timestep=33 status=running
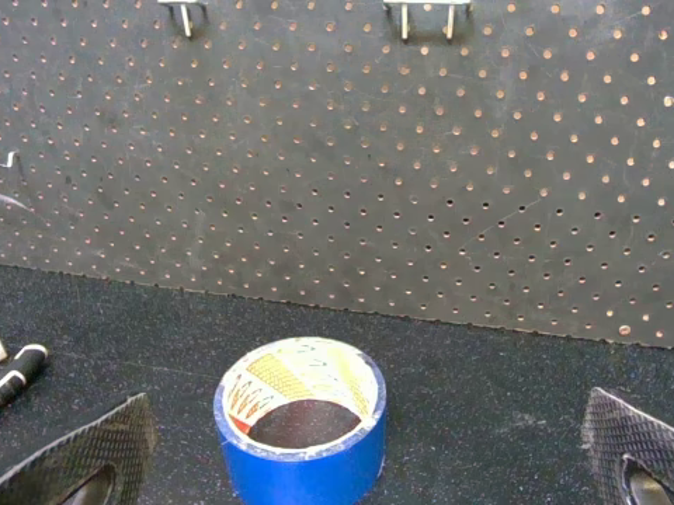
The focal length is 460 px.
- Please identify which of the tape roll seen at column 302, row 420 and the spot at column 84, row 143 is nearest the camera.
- the tape roll seen at column 302, row 420
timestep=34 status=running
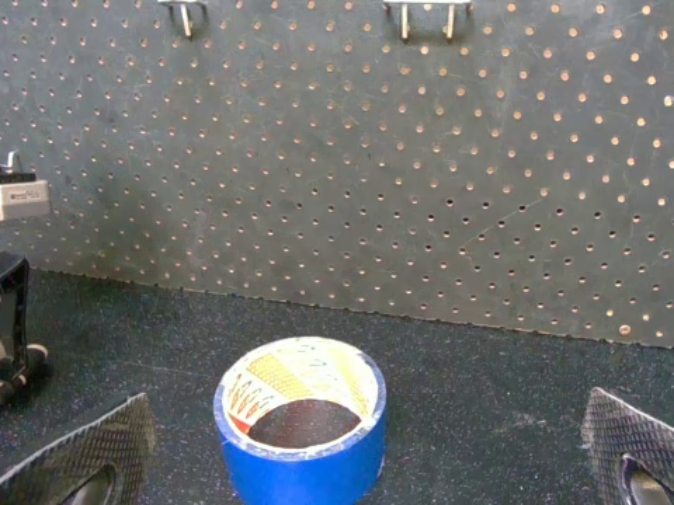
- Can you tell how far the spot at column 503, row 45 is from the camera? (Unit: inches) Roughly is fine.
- ~11 inches
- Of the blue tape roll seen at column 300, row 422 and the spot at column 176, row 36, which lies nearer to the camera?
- the blue tape roll seen at column 300, row 422
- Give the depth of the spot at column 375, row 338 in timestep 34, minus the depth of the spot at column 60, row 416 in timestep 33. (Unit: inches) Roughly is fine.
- 2 inches
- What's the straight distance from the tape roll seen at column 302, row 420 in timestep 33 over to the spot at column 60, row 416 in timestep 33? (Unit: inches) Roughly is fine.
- ~6 inches
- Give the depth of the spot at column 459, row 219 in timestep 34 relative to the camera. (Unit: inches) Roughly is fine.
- ~13 inches
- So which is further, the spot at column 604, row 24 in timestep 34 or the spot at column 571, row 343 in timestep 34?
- the spot at column 571, row 343 in timestep 34
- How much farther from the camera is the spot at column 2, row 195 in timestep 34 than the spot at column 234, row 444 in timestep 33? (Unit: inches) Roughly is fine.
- 3 inches
